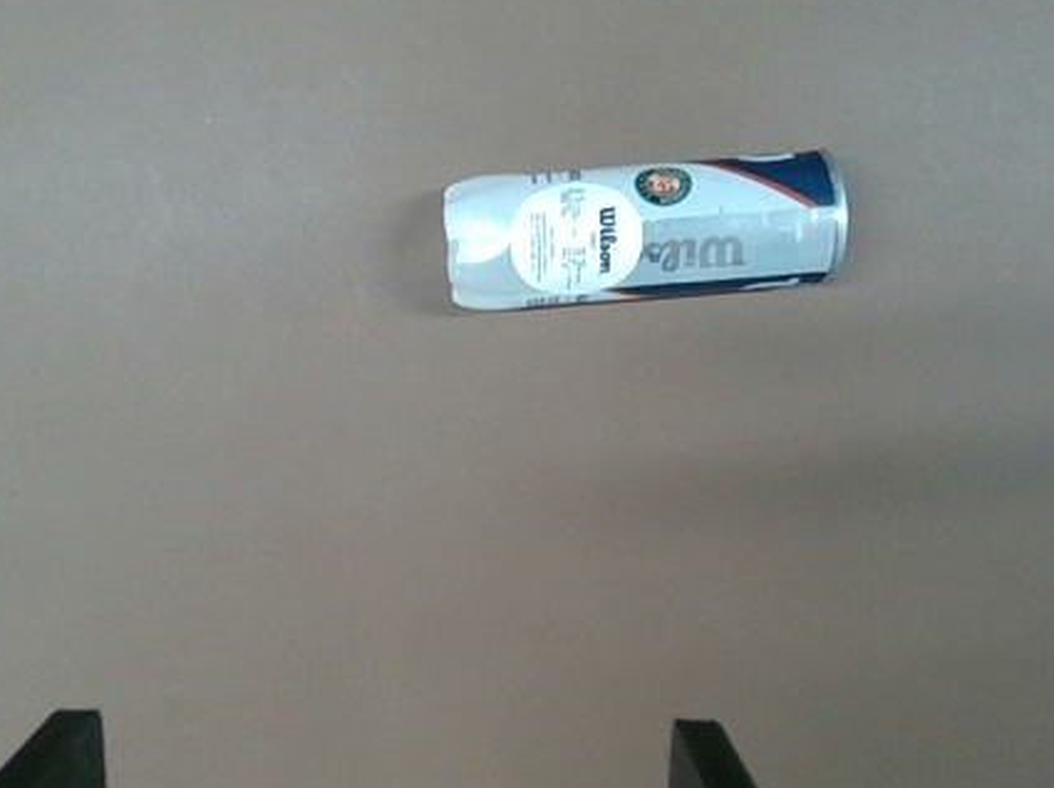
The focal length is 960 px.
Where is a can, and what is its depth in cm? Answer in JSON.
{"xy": [653, 229], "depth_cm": 50.8}
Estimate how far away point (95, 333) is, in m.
0.60
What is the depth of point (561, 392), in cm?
60.0
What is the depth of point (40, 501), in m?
0.62
